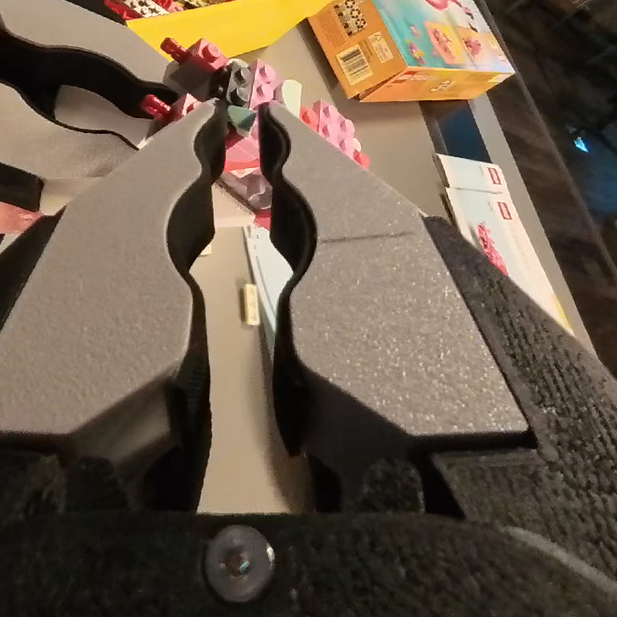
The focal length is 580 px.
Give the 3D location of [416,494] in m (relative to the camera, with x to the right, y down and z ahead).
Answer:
(0.010, 0.017, 0.066)

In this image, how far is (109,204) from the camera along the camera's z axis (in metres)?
0.095

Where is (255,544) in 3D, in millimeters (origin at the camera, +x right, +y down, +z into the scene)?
(-5, 20, 59)

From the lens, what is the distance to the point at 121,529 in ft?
0.189

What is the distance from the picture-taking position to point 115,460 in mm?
72

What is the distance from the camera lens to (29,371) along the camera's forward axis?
0.072 m

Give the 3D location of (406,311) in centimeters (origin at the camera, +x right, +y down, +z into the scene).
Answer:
(1.3, -0.1, 8.4)

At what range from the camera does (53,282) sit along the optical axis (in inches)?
3.21

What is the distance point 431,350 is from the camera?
0.079 meters

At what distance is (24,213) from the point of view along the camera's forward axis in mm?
165

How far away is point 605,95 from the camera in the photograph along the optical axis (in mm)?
4045

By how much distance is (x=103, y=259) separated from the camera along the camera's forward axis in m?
0.086
